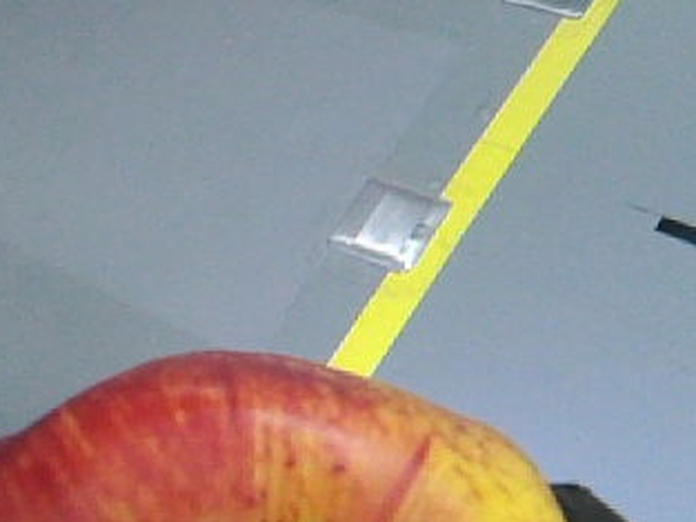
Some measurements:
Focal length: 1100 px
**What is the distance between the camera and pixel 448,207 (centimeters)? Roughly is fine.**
142 centimeters

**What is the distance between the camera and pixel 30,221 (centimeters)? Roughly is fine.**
157 centimeters

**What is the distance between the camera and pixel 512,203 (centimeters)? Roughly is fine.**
140 centimeters

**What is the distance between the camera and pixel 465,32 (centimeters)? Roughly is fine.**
159 centimeters

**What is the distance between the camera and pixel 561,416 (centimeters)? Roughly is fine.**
121 centimeters

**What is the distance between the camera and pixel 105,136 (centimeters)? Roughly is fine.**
164 centimeters

